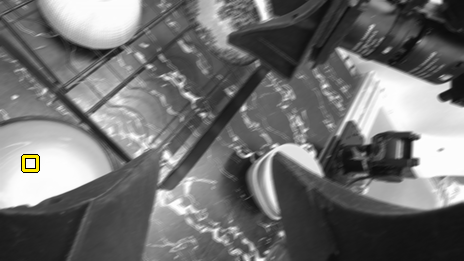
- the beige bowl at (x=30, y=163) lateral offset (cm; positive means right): -17.4
